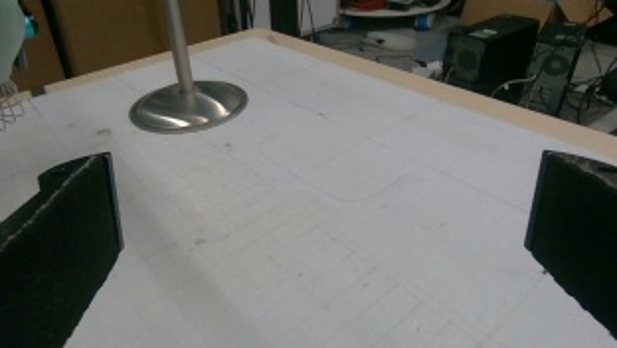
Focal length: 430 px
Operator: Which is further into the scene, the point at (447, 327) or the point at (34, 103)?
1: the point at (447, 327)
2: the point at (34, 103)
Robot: 2
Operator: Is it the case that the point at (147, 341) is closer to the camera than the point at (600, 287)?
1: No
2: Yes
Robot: 1
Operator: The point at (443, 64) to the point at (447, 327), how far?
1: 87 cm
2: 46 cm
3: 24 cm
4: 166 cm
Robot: 4
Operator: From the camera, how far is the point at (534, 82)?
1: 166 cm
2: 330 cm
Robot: 1
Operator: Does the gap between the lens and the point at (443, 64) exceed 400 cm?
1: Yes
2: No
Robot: 2
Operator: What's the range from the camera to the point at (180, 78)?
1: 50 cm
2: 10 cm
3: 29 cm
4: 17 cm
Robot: 1
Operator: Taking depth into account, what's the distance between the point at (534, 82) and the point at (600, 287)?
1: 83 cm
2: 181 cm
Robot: 2
